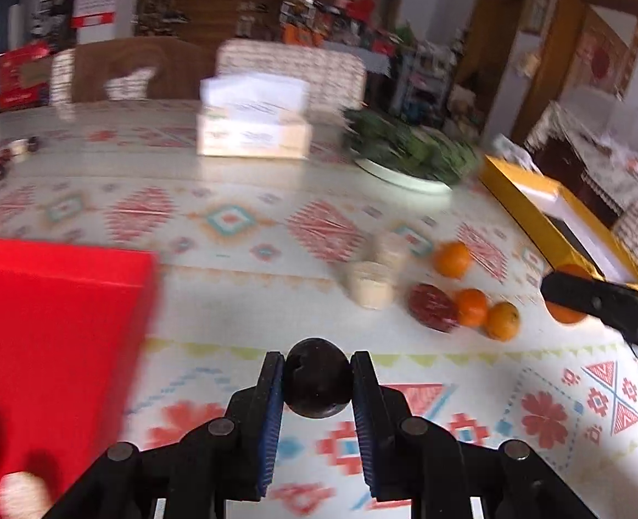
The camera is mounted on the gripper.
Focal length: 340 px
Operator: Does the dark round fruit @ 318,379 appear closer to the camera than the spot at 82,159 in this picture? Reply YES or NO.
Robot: YES
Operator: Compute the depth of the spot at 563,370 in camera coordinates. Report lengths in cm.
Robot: 23.9
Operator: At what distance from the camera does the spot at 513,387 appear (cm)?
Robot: 21.8
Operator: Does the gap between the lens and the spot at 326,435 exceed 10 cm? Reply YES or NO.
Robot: YES
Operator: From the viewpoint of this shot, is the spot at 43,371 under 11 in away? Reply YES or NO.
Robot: YES
